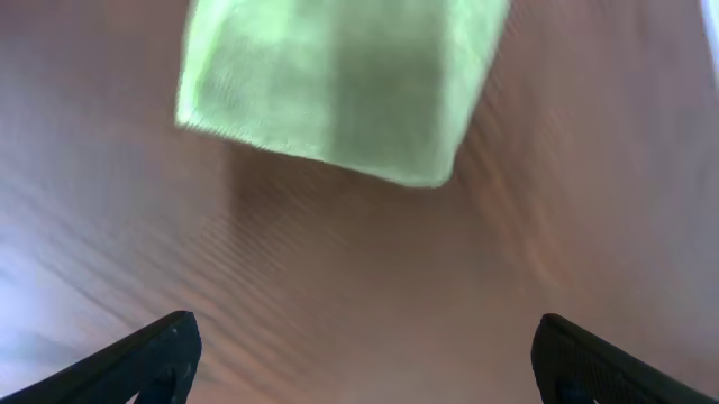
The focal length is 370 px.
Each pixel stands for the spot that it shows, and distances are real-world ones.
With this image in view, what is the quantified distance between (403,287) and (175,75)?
0.180 metres

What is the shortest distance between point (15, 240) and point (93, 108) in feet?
0.203

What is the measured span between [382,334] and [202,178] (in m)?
0.152

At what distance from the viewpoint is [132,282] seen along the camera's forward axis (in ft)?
0.553

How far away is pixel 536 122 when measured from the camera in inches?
10.99

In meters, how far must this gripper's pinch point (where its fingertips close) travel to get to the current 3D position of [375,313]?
0.149

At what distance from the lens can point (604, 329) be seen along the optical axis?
15.24 inches

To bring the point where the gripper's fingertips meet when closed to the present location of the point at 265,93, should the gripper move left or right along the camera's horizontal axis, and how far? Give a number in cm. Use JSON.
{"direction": "left", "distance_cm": 4.2}

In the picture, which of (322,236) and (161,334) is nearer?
(161,334)

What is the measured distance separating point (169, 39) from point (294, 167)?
8.1cm

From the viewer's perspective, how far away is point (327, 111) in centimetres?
17.5

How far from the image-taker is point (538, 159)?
0.288 metres

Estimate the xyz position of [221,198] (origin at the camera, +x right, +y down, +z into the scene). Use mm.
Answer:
(-70, -2, 181)

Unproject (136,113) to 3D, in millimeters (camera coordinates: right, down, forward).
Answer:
(-99, -39, 158)

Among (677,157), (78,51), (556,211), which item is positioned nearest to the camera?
(78,51)

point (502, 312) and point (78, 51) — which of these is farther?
point (502, 312)

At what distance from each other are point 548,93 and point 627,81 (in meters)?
0.111

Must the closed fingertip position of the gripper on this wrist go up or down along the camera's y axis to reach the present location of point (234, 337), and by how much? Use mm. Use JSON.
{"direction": "down", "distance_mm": 39}

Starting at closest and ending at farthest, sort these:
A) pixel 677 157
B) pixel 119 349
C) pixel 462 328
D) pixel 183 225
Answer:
pixel 119 349 → pixel 183 225 → pixel 462 328 → pixel 677 157

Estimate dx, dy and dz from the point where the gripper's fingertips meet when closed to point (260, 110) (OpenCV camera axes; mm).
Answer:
(-44, -74, 64)

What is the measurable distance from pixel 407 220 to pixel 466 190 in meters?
0.053

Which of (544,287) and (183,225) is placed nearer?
(183,225)

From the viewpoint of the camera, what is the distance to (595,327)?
37.8 cm

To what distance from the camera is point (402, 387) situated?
262 mm

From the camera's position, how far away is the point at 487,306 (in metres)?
0.290

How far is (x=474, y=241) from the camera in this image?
0.270m

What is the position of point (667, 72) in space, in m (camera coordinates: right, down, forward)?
(0.302, -0.129, 0.358)
